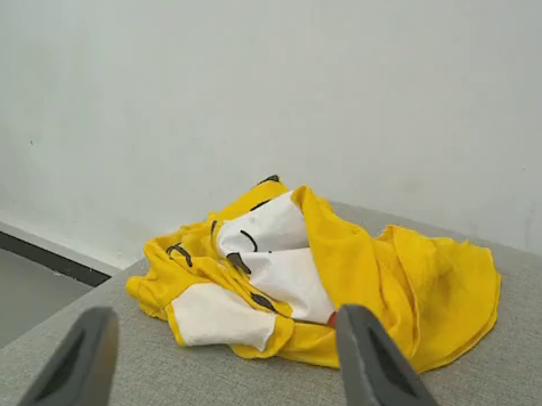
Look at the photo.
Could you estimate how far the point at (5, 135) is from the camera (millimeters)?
1097 millimeters
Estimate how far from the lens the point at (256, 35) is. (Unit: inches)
30.1 inches
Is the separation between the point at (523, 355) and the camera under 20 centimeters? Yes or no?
no
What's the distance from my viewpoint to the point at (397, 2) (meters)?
0.667 meters
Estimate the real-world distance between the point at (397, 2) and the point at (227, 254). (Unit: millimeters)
432 millimeters
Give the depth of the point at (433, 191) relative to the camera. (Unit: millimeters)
723 millimeters
